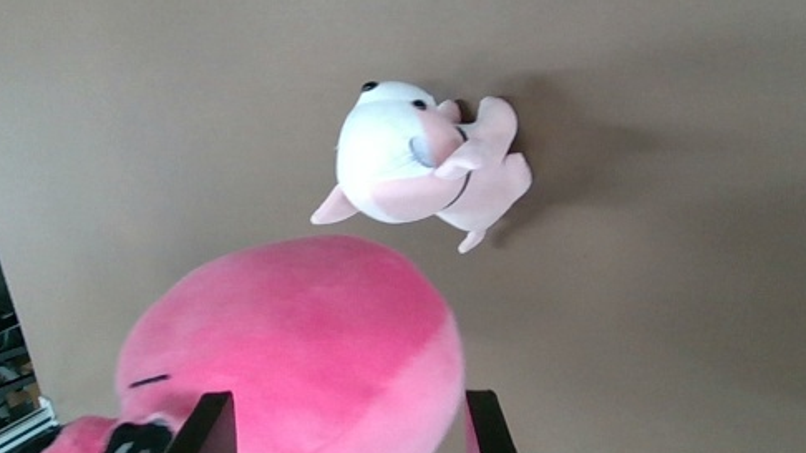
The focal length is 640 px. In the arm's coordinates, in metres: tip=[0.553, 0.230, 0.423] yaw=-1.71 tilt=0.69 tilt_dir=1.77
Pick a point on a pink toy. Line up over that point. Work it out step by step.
Pink toy: at (329, 339)
Where the gripper would land: (715, 116)
Offset right in the image: about -0.026 m
Offset up in the image: about 0.003 m
Image right, in the arm's axes = (cos(yaw), sin(yaw)) = (cos(-1.71), sin(-1.71)) = (-0.139, -0.990)
Image up, in the arm's axes = (-sin(yaw), cos(yaw)) = (0.990, -0.139)
Move = offset right * image right + offset up * image up = -0.026 * (-0.139, -0.990) + 0.003 * (0.990, -0.139) = (0.007, 0.025) m
New position = tip + move = (0.553, 0.230) + (0.007, 0.025) = (0.560, 0.255) m
Distance to move = sqrt(0.007^2 + 0.025^2) = 0.026 m
Lined up already (within 0.02 m)? 0.026 >= 0.02, so no
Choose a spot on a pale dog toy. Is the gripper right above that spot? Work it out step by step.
Pale dog toy: at (410, 165)
Where the gripper would land: (715, 116)
Offset right in the image: about -0.169 m
Offset up in the image: about -0.028 m
Image right, in the arm's axes = (cos(yaw), sin(yaw)) = (cos(-1.71), sin(-1.71)) = (-0.139, -0.990)
Image up, in the arm's axes = (-sin(yaw), cos(yaw)) = (0.990, -0.139)
Move = offset right * image right + offset up * image up = -0.169 * (-0.139, -0.990) + (-0.028) * (0.990, -0.139) = (-0.004, 0.171) m
New position = tip + move = (0.553, 0.230) + (-0.004, 0.171) = (0.549, 0.401) m
Distance to move = sqrt((-0.004)^2 + 0.171^2) = 0.171 m
Lined up (within 0.02 m)? 0.171 >= 0.02, so no
